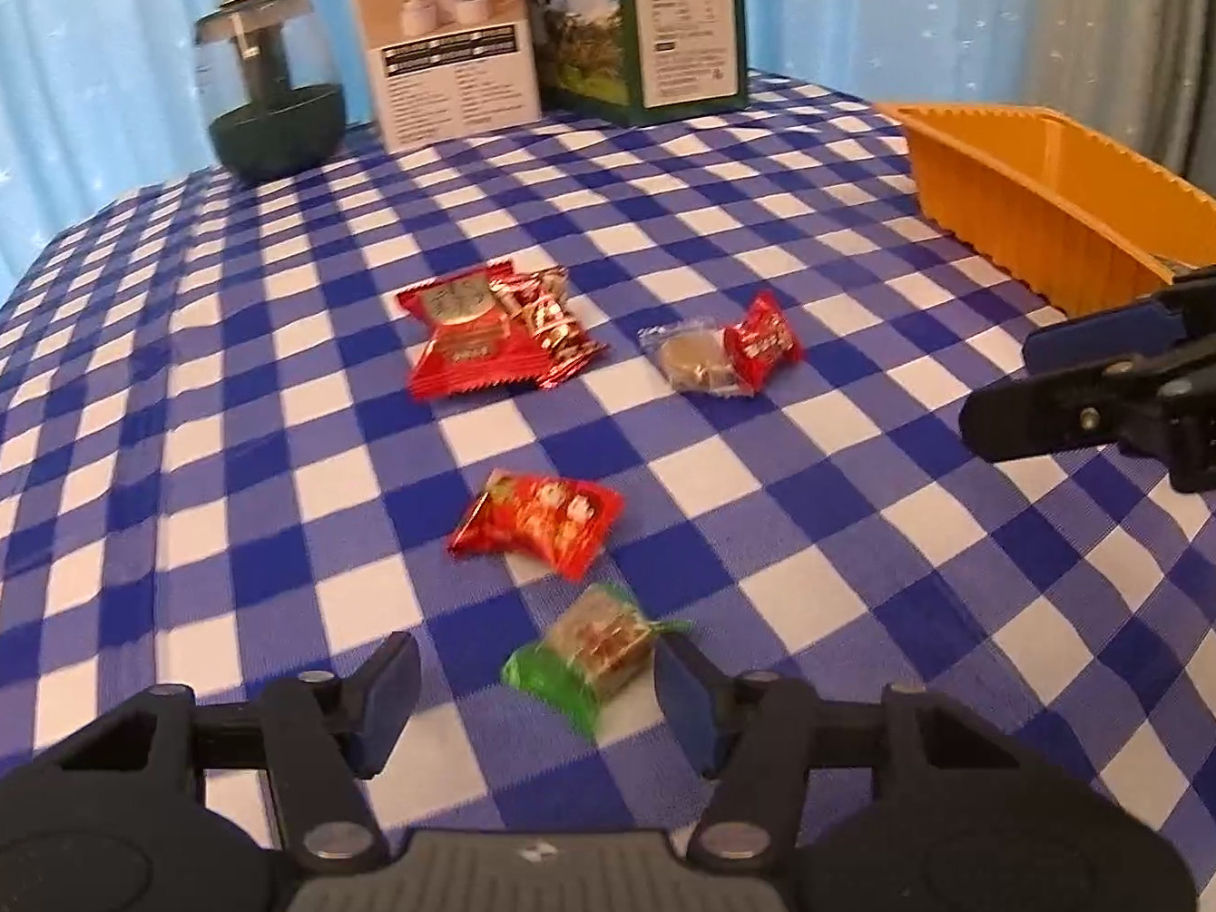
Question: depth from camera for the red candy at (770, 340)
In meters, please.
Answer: About 0.232 meters.

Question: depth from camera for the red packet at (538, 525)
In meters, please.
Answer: About 0.183 meters.

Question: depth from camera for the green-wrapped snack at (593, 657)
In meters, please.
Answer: About 0.156 meters.

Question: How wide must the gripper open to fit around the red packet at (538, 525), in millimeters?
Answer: About 23 millimeters.

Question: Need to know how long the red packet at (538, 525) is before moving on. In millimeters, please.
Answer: About 40 millimeters.

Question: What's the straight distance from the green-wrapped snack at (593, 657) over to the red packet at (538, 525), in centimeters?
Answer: About 4.2 centimeters.

